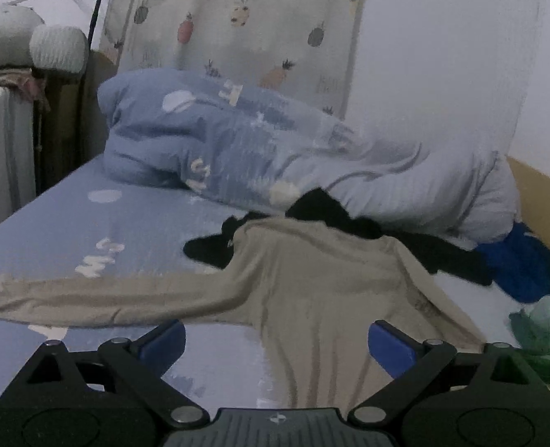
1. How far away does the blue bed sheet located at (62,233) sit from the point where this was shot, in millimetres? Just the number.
526
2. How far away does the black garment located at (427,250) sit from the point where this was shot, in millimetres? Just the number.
805
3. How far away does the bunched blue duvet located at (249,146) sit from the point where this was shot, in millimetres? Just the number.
767
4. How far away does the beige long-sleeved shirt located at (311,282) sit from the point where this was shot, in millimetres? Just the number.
534
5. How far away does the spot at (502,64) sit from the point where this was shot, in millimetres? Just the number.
1104
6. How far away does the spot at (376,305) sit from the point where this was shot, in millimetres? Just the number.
529
